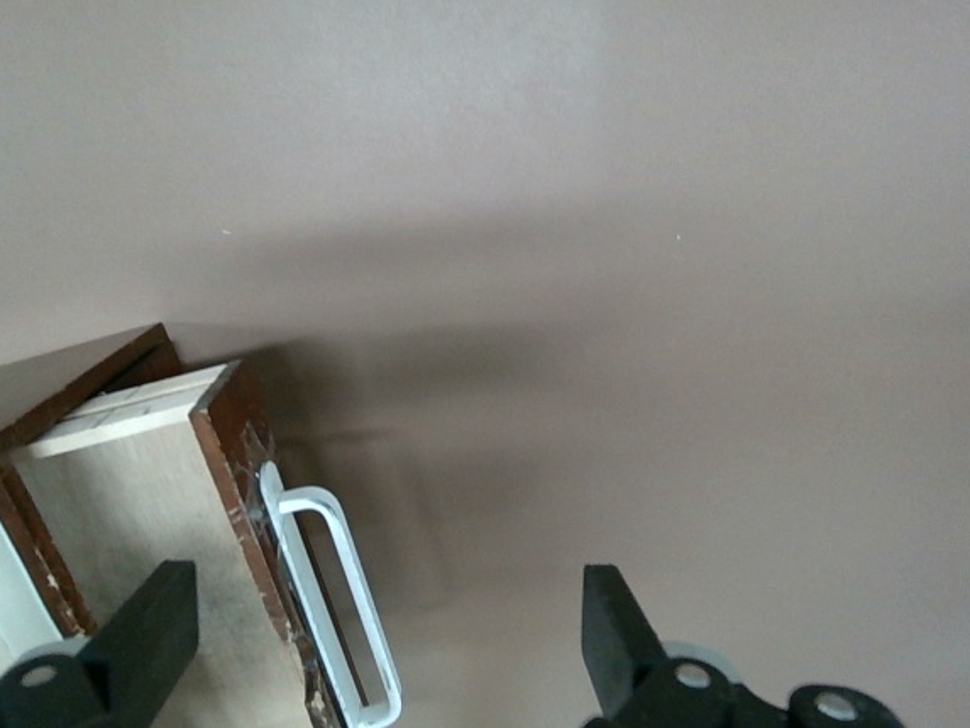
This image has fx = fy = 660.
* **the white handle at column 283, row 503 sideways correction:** left: 7.2 centimeters
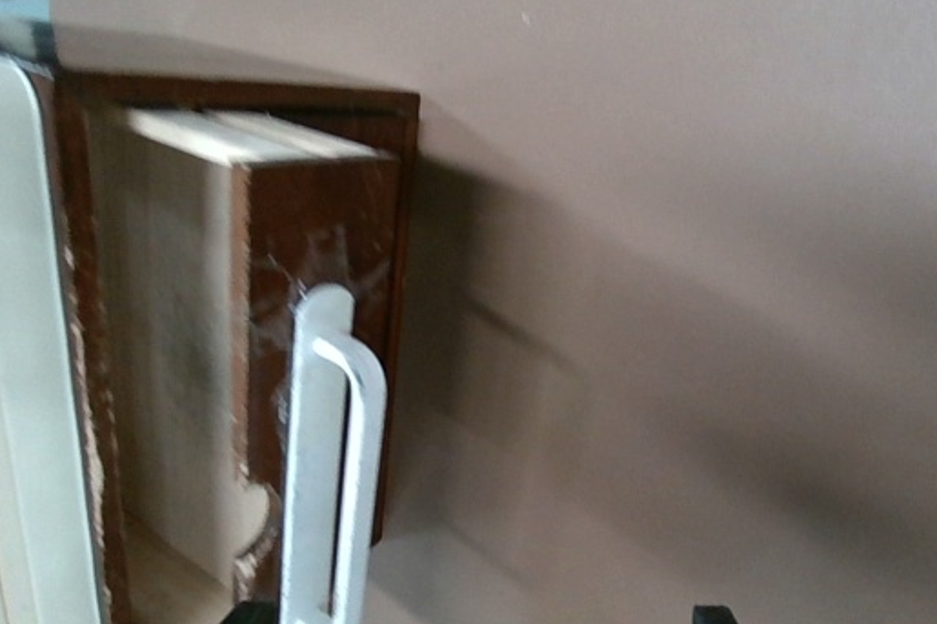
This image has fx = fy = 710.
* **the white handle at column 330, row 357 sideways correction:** left: 7.4 centimeters
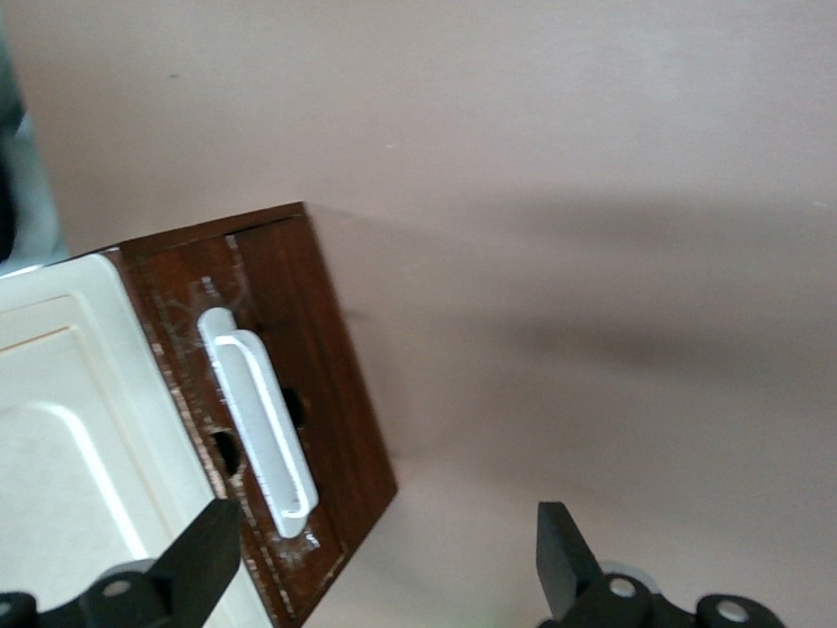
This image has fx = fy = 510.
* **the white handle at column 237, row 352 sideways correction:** left: 13.2 centimeters
